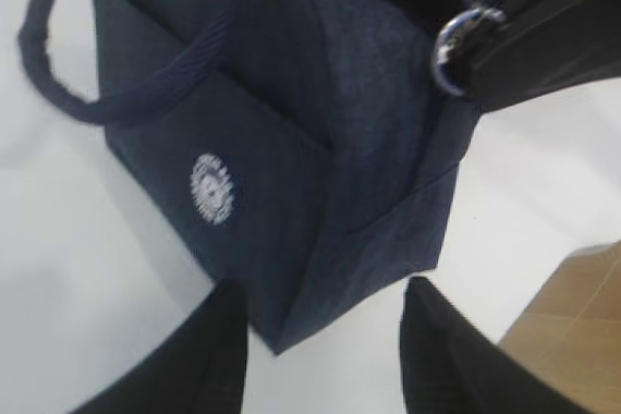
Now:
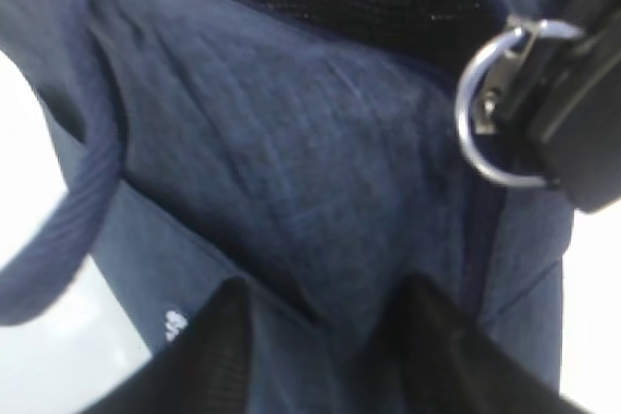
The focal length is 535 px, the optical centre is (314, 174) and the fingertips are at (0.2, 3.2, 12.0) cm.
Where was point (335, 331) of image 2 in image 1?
[343, 153]
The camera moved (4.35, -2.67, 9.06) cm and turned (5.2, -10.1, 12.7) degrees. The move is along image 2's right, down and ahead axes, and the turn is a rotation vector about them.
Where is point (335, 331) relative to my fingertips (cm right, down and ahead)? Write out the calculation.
Match in image 1: (343, 153)
Lens distortion: small
Corrected for the turn = (343, 153) rotated by (-5.2, 10.1, -12.7) degrees = (439, 185)
Disparity in y = 185 - 331 = -146 px
Pixels from centre = 185 - 174 = 11 px
Depth = (focal length · move down - pixels from centre · move ahead) / disparity = (535 · (-2.67) - 11 · 9.06) / (-146) = (-1428.45 - 99.66) / (-146) = -1528.11 / (-146) = 10.5 cm
Right of the camera = (x - centre x) · depth / focal length = (335 - 314) · 10.5 / 535 = 0.4 cm
Down from the camera = (y - centre y) · depth / focal length = (331 - 174) · 10.5 / 535 = 3.1 cm
Offset = (right, down, depth) - fingertips = (0.4, 3.1, 10.5) - (0.2, 3.2, 12.0) = (0.2, -0.1, -1.5) cm
Would closing now pinch that exact spot? yes
